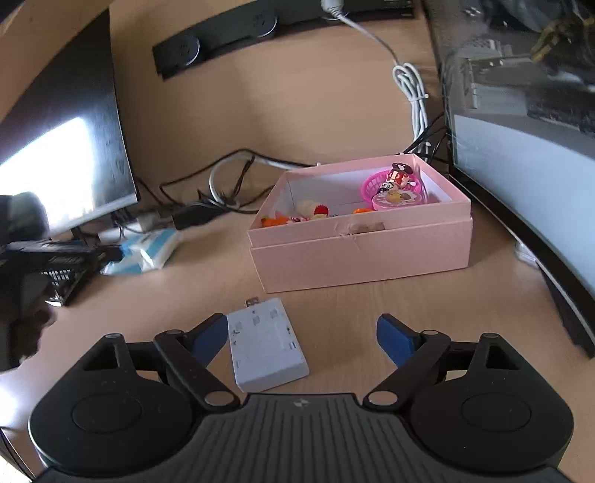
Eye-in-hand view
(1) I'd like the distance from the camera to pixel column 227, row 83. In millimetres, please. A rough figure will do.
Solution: 435
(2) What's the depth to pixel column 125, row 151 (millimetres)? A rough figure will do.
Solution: 386
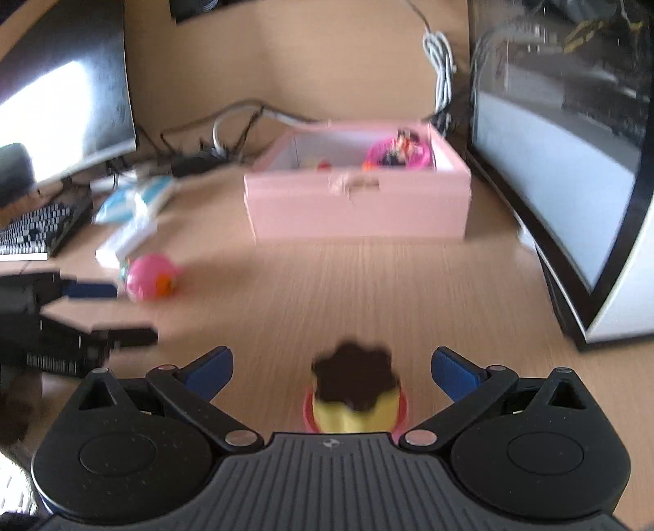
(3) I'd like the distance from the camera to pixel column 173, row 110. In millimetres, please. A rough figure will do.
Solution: 485
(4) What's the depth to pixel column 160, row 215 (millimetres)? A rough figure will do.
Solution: 374
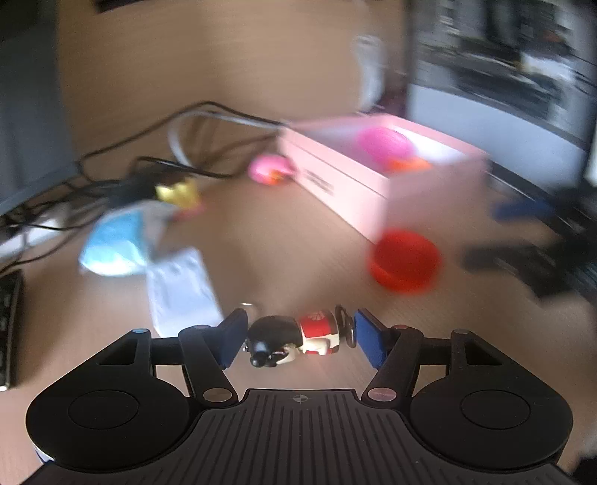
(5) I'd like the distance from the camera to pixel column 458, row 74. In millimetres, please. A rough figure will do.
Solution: 321
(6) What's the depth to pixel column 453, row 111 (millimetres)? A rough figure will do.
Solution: 364
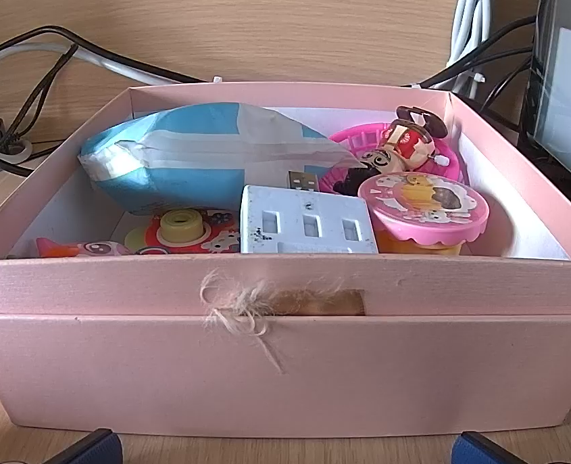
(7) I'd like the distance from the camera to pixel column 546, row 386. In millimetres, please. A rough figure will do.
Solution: 139
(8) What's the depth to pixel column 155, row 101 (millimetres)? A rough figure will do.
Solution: 285
